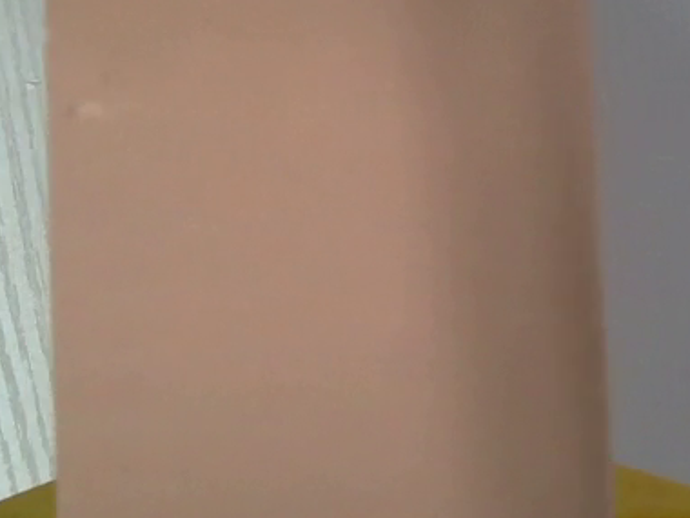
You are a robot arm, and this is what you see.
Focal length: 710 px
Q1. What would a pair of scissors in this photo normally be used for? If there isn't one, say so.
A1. There are no scissors to be seen in this photo.

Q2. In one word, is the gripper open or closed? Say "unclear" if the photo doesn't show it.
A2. Unclear

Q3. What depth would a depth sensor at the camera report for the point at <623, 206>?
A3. around 6.0 inches

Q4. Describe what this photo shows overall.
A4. A plain, pinkish-tan surface fills most of the view, with a darker shaded band down its right side and a small pale mark near its upper left. A pale, streaked surface that looks like wood grain is visible along the left edge, and a plain grey area is on the right. Small patches of dark yellow show in the two bottom corners.

